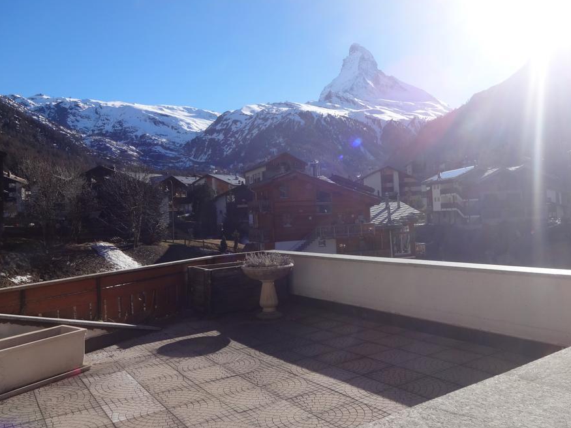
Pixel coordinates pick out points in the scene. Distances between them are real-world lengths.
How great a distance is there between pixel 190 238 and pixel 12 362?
3361cm

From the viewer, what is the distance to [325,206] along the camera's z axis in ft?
108

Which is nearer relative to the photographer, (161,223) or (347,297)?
(347,297)

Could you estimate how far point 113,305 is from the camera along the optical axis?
6.65 m

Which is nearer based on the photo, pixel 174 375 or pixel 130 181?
pixel 174 375

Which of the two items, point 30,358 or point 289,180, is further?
point 289,180

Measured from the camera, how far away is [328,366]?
4529mm

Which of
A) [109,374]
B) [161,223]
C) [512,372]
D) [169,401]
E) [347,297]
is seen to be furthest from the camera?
[161,223]

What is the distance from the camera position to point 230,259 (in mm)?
8513

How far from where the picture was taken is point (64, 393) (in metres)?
4.12

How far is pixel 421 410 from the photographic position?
219cm

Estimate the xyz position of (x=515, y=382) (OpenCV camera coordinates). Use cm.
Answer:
(125, 92, 255)

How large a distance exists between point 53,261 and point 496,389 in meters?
21.5

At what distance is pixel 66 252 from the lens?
2338 cm

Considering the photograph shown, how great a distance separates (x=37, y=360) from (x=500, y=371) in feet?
13.6

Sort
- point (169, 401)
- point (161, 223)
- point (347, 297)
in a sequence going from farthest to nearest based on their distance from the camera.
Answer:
point (161, 223) → point (347, 297) → point (169, 401)

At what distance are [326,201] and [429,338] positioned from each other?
27.9m

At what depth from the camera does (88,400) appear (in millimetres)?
3908

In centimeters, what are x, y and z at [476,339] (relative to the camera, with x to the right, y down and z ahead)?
(202, 133, 496)

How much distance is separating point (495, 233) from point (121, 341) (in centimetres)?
3763

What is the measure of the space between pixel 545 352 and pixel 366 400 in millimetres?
1905

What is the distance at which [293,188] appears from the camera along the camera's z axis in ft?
105

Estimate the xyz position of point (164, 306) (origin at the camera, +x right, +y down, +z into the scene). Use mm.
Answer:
(-1874, 1443, 7296)
